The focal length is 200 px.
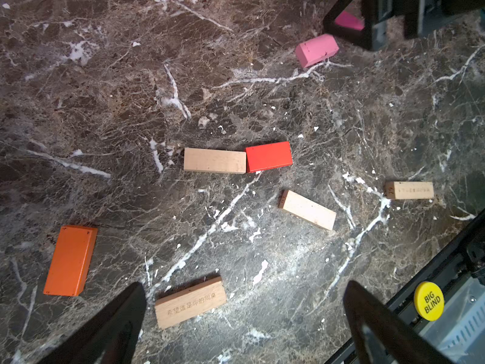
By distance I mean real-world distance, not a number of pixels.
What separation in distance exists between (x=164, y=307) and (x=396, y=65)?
482 millimetres

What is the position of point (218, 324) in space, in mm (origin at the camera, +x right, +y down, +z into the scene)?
(-28, 157, 244)

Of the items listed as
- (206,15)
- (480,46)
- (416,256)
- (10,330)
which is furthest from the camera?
(480,46)

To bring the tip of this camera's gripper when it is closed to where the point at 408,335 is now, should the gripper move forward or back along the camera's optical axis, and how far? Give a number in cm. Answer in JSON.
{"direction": "back", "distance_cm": 3.2}

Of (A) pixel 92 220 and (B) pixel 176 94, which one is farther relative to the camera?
(B) pixel 176 94

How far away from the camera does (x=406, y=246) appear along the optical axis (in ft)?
1.033

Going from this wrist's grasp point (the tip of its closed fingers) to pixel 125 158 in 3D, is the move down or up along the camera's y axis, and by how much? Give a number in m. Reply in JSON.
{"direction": "up", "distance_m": 0.074}

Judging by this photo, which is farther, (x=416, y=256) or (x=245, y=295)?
(x=416, y=256)

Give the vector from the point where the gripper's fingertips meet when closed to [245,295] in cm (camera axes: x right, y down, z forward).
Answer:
(0.4, 8.2, 15.7)

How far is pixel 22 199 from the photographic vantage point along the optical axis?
0.211 metres

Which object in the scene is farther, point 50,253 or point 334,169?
point 334,169

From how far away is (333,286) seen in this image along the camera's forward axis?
0.281 meters

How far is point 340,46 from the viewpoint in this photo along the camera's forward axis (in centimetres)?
32.2

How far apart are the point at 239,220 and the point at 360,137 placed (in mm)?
223

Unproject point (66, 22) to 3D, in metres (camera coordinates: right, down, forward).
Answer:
(-0.208, -0.176, 0.235)

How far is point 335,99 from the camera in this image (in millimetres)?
311

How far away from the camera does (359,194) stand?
11.99 inches

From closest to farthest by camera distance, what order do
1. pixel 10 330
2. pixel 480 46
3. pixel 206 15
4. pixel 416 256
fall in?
pixel 10 330
pixel 206 15
pixel 416 256
pixel 480 46

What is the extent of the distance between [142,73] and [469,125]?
21.85 inches

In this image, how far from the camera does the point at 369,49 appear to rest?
195mm

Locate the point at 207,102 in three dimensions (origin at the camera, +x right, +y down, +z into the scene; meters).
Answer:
(-0.046, -0.098, 0.265)

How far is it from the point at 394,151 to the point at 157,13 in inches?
15.56

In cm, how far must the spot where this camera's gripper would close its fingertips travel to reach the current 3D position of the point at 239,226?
16.4

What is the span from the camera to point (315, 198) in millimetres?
288

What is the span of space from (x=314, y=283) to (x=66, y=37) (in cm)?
41.7

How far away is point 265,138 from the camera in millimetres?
280

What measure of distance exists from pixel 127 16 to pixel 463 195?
1.893 feet
